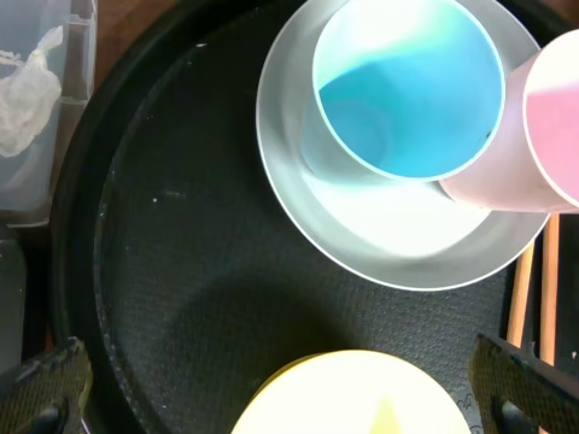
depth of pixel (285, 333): 8.6 inches.
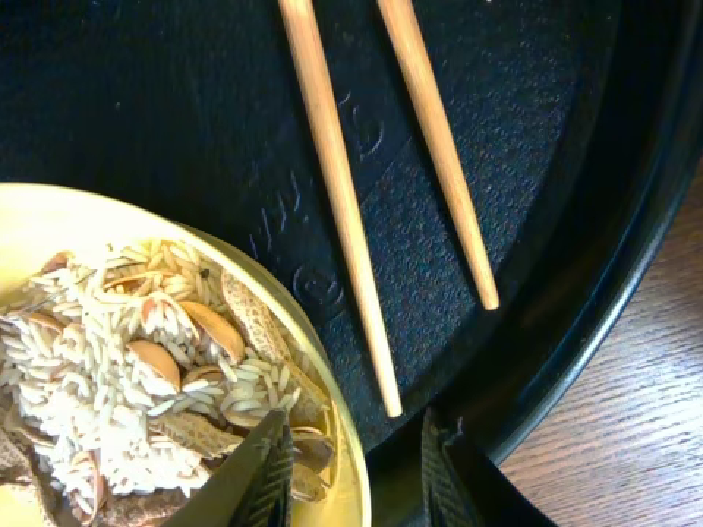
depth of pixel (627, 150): 4.5 inches.
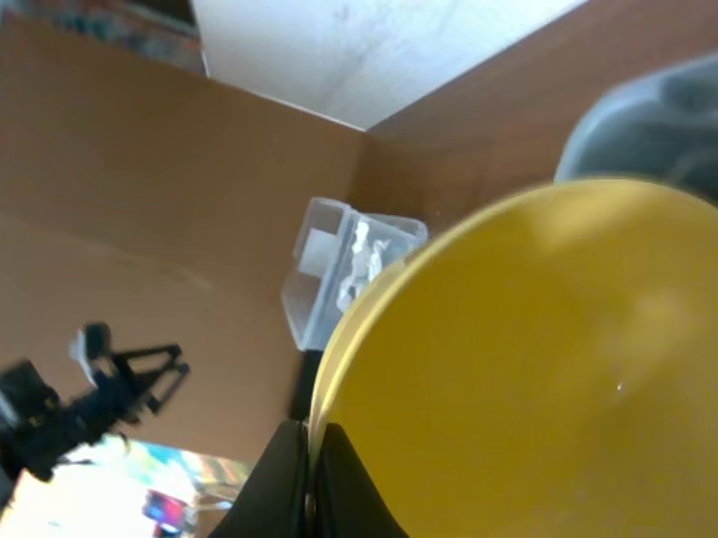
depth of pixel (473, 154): 21.1 inches.
